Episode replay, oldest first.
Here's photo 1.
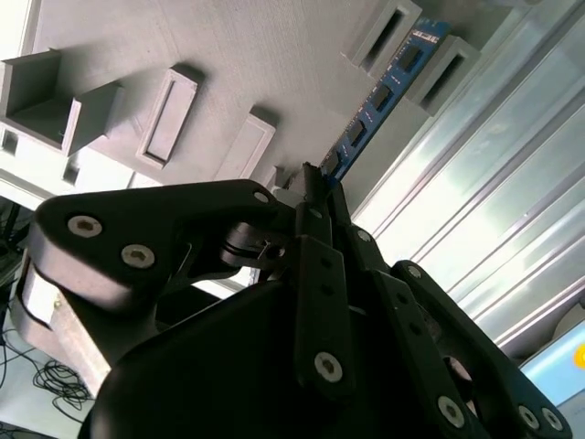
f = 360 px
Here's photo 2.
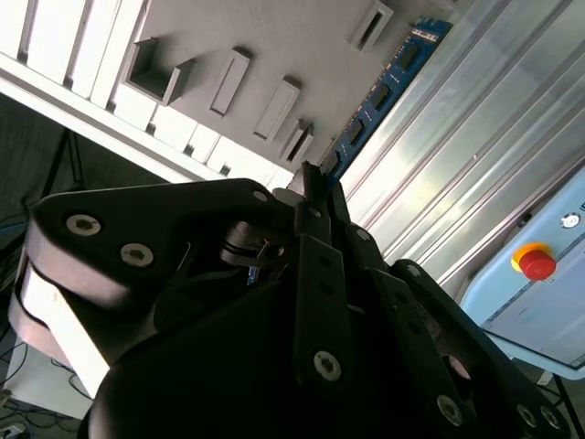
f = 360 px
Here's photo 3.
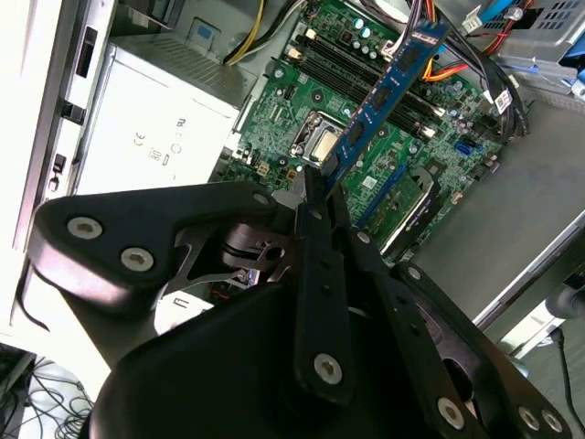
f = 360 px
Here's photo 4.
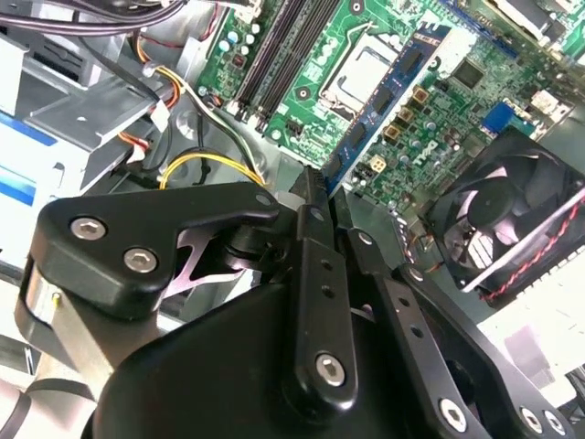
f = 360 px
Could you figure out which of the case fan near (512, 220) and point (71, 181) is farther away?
The case fan near (512, 220).
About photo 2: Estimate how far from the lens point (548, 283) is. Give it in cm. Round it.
38 centimetres.
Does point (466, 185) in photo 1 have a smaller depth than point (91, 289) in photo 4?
No.
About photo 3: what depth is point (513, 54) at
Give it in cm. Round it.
26 centimetres.
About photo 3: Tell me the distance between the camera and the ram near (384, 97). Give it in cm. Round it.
15 centimetres.
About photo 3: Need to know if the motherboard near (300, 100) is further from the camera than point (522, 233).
Yes.
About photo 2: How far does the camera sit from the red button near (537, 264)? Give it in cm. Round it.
34 centimetres.
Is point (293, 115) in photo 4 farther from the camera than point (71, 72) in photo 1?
Yes.
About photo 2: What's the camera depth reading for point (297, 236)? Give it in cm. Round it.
10 centimetres.
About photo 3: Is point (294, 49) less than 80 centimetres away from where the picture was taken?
Yes.
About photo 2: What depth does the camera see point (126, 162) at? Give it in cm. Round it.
124 centimetres.
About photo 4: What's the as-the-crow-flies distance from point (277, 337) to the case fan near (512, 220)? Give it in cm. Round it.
20 centimetres.
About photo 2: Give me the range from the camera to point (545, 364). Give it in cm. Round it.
44 centimetres.
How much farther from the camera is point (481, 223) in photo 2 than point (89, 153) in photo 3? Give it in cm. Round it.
15 centimetres.
